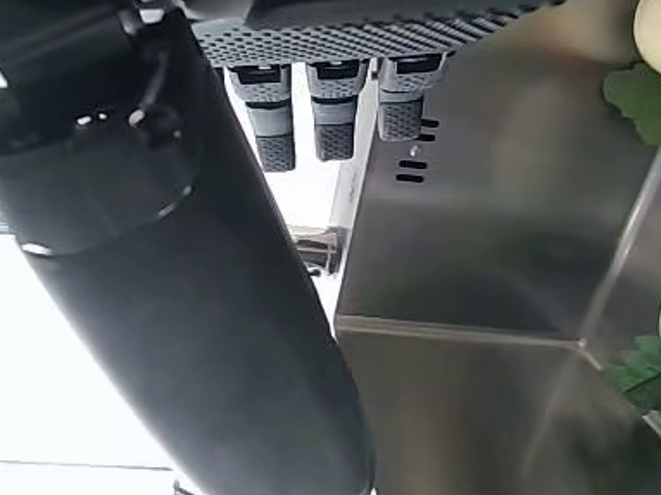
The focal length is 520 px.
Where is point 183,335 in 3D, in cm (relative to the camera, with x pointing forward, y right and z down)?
(6.4, -1.8, 1.1)

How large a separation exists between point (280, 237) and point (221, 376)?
0.064 ft

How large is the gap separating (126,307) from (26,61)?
0.03 meters

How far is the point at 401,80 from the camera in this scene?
15.8 centimetres

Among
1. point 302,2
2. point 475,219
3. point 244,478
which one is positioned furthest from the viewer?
point 475,219

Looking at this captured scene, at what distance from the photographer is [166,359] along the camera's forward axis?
0.07m

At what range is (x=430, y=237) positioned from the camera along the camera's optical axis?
17.19 inches

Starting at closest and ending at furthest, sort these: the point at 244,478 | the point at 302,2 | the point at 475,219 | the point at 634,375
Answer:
the point at 302,2, the point at 244,478, the point at 634,375, the point at 475,219

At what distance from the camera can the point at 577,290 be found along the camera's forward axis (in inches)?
18.93

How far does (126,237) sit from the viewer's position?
0.185 feet

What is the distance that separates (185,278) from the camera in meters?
0.06

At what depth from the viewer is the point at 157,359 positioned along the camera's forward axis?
6.5cm

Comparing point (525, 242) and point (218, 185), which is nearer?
point (218, 185)

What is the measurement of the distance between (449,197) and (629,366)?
16.1 centimetres

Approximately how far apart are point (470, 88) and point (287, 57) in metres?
0.31

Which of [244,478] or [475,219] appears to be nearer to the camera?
[244,478]

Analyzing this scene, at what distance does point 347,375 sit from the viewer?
0.08 m

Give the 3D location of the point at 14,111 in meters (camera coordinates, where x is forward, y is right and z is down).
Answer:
(0.050, -0.033, -0.014)

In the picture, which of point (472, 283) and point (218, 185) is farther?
point (472, 283)

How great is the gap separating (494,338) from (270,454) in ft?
1.44

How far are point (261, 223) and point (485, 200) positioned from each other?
38.6cm

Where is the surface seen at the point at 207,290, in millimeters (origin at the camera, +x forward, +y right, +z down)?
(62, -15, 5)

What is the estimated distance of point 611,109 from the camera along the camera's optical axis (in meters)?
0.40
